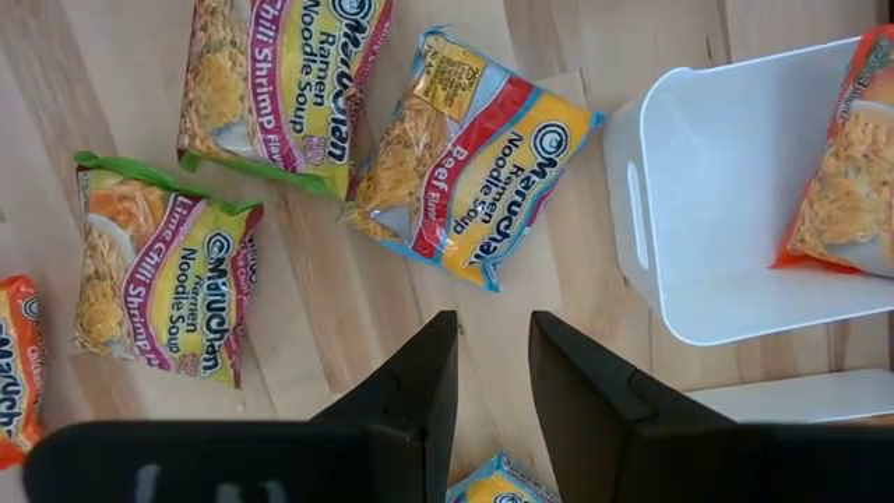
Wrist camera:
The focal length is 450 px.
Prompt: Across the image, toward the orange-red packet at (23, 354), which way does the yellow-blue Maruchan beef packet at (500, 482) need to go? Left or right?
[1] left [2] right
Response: 1

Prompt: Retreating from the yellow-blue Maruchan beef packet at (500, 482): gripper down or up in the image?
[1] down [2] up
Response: 2

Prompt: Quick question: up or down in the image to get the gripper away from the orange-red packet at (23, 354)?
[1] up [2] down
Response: 1

